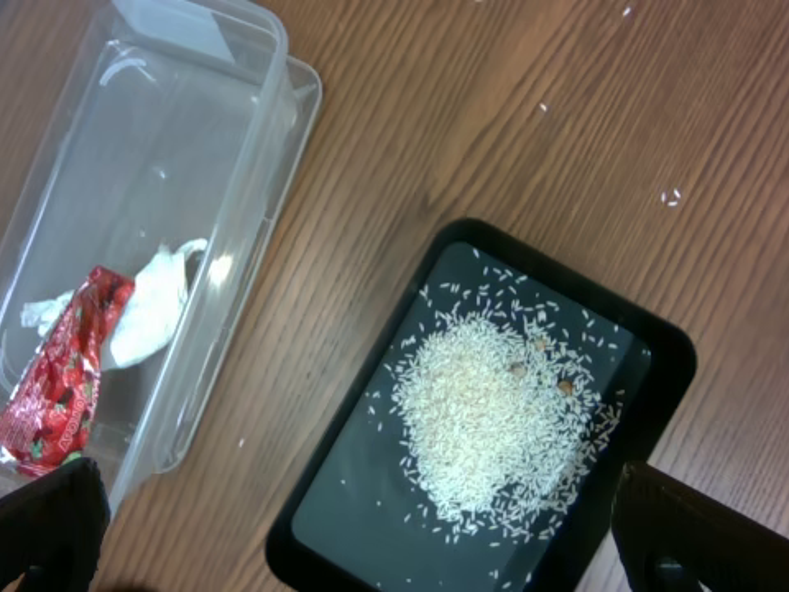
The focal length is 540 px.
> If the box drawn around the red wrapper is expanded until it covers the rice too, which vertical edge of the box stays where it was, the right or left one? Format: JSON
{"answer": "left"}
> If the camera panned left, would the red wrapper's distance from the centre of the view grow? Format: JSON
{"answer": "no"}
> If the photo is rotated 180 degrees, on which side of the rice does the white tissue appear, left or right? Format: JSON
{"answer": "right"}
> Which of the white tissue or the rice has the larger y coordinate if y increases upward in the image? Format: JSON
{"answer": "the white tissue"}
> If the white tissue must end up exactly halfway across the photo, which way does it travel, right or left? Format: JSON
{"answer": "right"}
